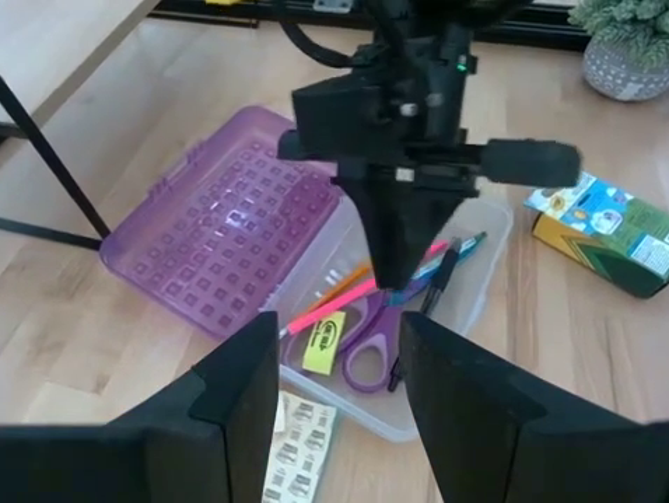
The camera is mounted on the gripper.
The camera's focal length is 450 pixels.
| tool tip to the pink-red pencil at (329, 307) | 8.8 in |
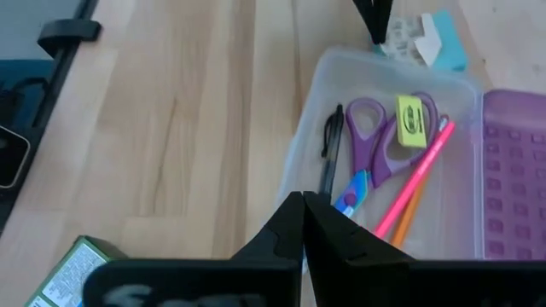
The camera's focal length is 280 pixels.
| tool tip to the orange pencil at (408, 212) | 5.2 in |
